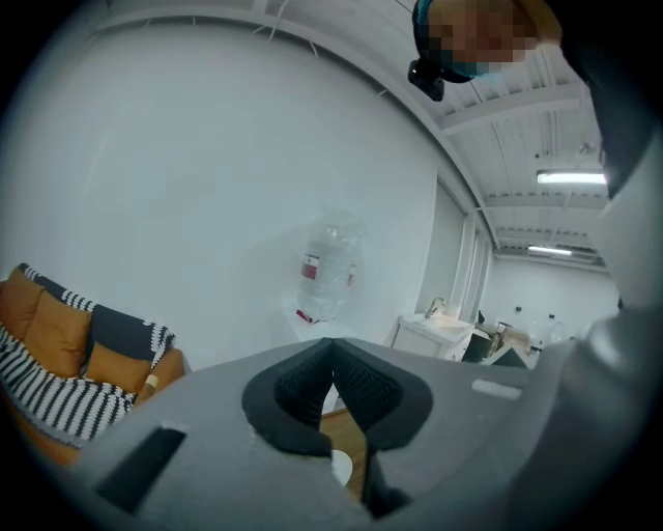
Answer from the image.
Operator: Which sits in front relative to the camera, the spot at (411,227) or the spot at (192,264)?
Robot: the spot at (192,264)
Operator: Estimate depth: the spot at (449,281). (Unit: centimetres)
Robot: 225.1 cm
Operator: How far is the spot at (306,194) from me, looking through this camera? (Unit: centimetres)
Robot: 81.4 cm
